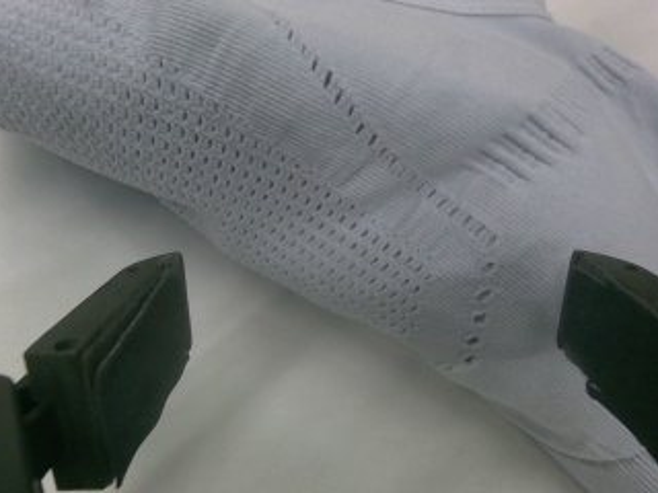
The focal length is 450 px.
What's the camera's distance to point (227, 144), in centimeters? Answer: About 10.4 centimeters from the camera.
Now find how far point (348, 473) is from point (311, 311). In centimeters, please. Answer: Around 5.1 centimeters.
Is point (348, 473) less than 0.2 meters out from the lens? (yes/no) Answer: Yes.
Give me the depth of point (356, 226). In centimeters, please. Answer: 11.2 centimeters.
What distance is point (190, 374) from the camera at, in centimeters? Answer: Looks like 13.5 centimeters.
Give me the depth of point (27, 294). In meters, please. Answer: About 0.133 meters from the camera.
